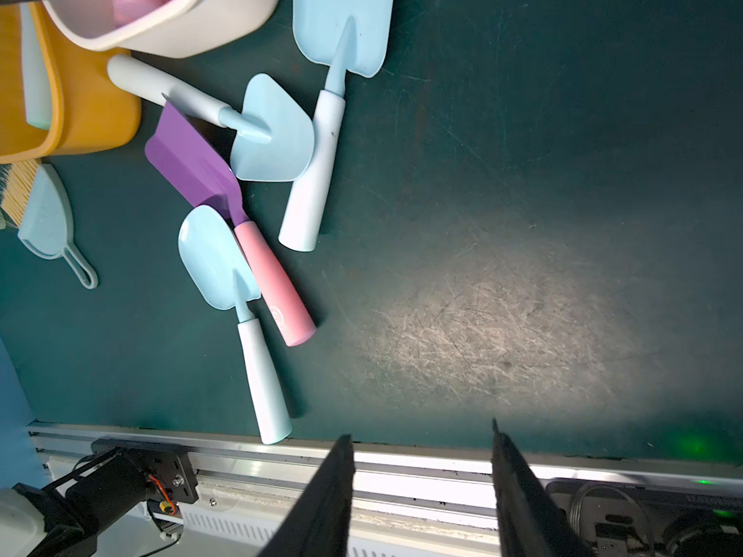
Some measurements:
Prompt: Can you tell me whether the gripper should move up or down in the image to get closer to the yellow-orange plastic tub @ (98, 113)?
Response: Up.

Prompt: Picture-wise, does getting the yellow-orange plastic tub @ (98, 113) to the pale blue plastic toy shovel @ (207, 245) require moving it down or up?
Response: Down.

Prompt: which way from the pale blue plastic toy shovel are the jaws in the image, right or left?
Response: Right.

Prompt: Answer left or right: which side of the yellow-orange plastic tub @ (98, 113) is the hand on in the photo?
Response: Right.

